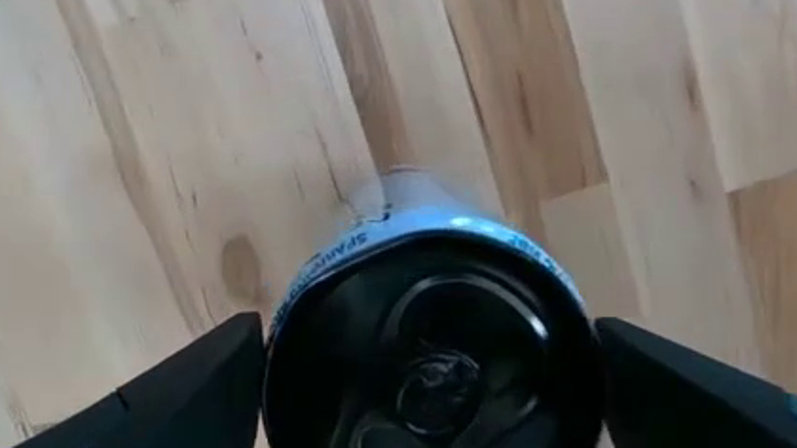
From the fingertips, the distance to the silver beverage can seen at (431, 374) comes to 1.6 cm.
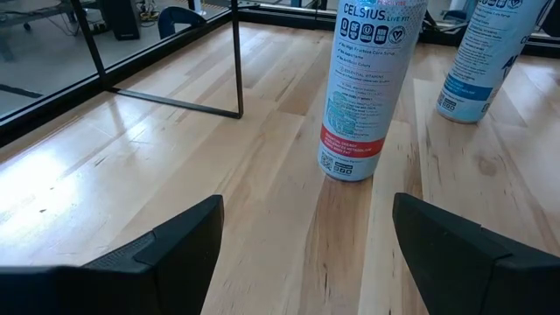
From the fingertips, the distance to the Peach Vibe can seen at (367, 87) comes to 12.6 cm.
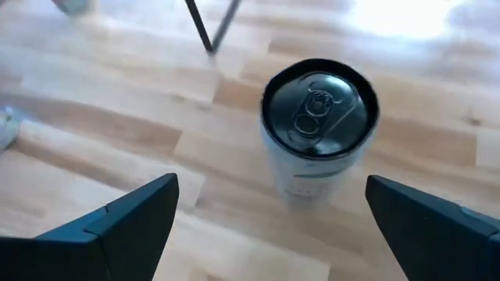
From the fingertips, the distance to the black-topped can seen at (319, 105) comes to 4.2 cm.
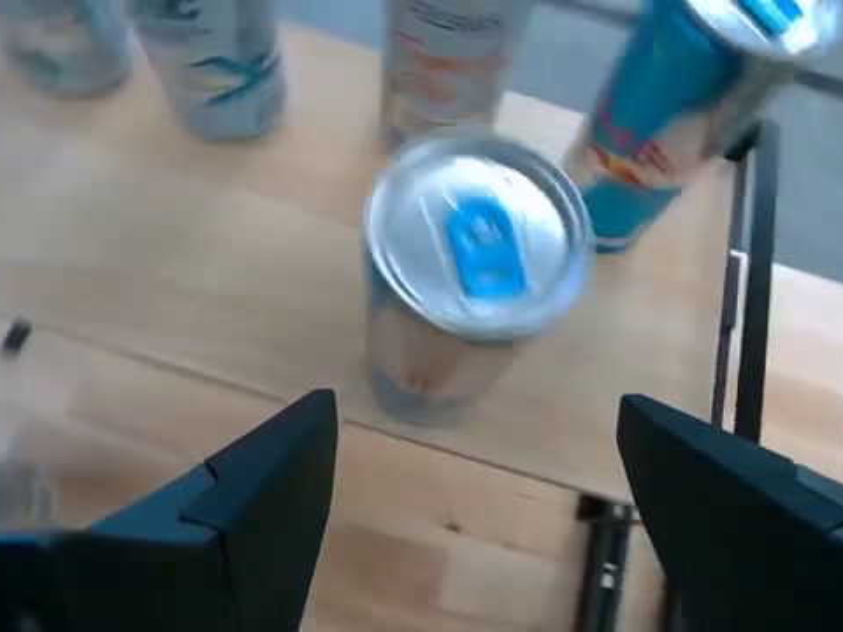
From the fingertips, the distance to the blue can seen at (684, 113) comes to 13.8 cm.
